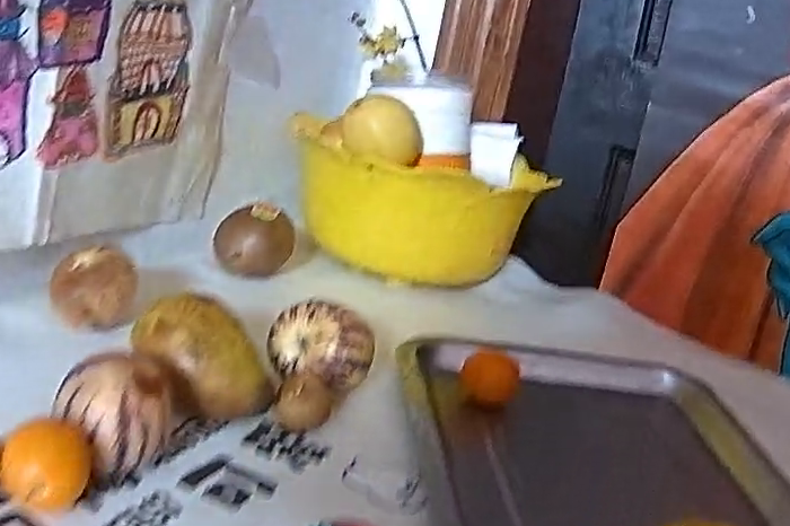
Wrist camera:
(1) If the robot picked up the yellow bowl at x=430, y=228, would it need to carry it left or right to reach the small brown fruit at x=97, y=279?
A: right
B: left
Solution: B
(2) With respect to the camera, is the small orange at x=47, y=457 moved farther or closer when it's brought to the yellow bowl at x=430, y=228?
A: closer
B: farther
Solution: B
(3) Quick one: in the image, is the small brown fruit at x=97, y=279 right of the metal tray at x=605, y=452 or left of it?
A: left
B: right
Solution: A
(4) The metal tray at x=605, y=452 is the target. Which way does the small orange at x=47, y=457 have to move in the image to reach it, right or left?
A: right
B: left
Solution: A
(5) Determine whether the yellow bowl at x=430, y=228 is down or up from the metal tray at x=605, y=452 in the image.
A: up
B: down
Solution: A
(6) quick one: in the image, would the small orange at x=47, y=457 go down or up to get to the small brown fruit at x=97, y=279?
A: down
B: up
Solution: B
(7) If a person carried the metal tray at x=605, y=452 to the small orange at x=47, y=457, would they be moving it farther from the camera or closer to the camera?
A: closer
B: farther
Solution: A
